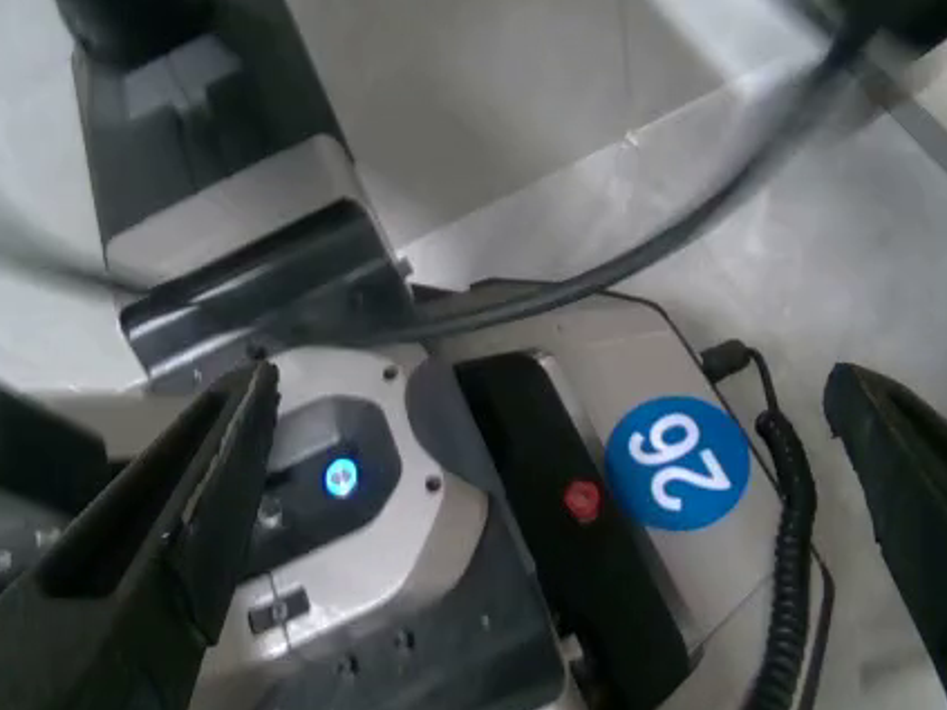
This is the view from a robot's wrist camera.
(1) Is the measured width of the round blue sticker above 17 centimeters? (Y/N)
Solution: N
(2) In the photo, is the round blue sticker further right or further left than the pale casing?
Solution: right
(3) Thinking about the pale casing, would the round blue sticker need to go farther away from the camera or closer to the camera to end up in the same spot?
Solution: closer
(4) The location of the red button at pixel 578,500: how do I move the round blue sticker at pixel 690,464 there, using the camera's left/right, up/down and forward/back?
Solution: 7.6 centimeters to the left, 2.5 centimeters down and 0.2 centimeters forward
